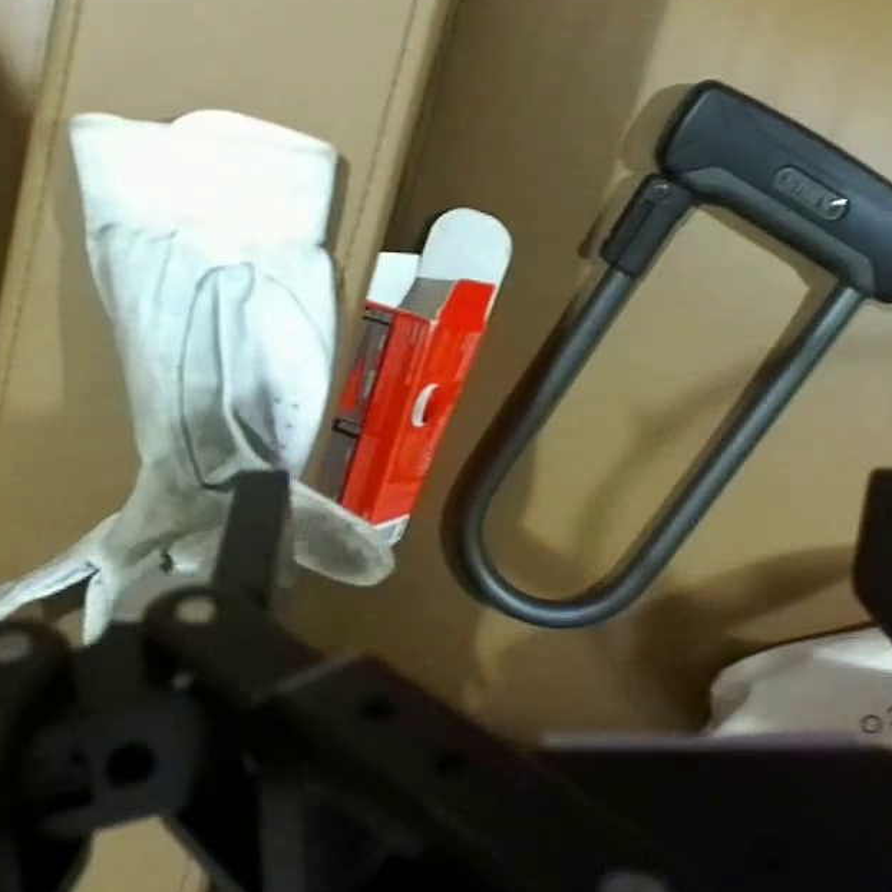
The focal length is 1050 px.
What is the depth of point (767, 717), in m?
0.559
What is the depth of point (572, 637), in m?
0.588
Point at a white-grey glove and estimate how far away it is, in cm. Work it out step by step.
Position in the image: (220, 320)
Opposite edges: (148, 122), (160, 575)
Size in the image = sqrt((160 - 148)**2 + (575 - 122)**2) = 453 px
Physical size ~ 12.3 cm
Distance = focal length * physical size / size in the image = 1050 * 12.3 / 453 = 28.5 cm
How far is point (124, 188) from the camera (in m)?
0.279
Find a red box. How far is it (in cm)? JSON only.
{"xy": [416, 393], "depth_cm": 51.8}
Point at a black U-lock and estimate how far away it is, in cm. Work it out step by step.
Position in the image: (799, 191)
Opposite edges: (548, 626), (831, 143)
Size in the image = sqrt((831 - 548)**2 + (626 - 143)**2) = 560 px
Physical size ~ 27.8 cm
Distance = focal length * physical size / size in the image = 1050 * 27.8 / 560 = 52.1 cm
